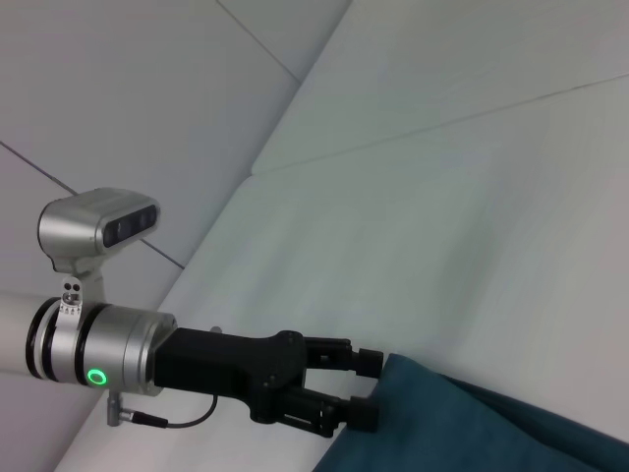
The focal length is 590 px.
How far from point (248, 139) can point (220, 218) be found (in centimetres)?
15.1

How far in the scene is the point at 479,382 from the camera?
0.369m

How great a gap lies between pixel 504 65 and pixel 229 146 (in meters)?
0.522

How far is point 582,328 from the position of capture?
1.111 feet

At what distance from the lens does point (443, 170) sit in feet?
1.776

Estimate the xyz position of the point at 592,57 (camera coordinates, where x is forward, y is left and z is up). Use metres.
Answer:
(0.479, -0.216, 0.145)

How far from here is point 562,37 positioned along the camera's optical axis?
1.728 ft

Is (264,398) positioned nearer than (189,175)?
Yes

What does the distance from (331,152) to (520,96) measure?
288 millimetres

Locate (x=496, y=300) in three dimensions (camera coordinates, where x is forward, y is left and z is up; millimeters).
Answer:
(399, -118, -41)

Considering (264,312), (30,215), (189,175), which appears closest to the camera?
(264,312)

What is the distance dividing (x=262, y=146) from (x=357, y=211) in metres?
0.439

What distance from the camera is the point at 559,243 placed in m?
0.388

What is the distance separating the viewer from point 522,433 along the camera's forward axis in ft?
1.068

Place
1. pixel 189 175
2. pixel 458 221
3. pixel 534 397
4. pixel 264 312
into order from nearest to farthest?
pixel 534 397 → pixel 458 221 → pixel 264 312 → pixel 189 175

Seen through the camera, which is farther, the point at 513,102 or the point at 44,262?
the point at 44,262

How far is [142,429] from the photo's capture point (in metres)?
0.688

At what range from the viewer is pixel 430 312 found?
0.439 meters

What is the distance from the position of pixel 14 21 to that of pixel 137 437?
0.565 m

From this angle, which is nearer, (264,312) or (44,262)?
(264,312)

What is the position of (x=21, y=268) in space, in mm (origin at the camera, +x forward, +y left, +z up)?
(812, 404, -40)

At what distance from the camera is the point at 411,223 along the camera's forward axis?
0.528 meters

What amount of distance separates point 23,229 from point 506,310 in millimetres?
675
